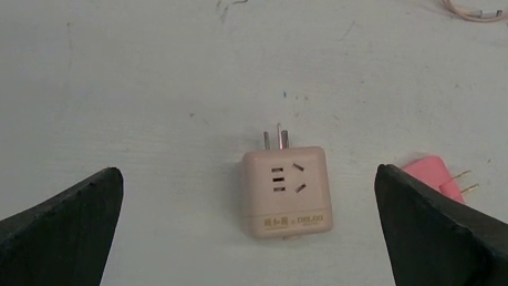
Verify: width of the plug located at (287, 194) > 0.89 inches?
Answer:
Yes.
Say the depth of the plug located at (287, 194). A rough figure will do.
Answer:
The camera is 28 centimetres from the plug located at (287, 194).
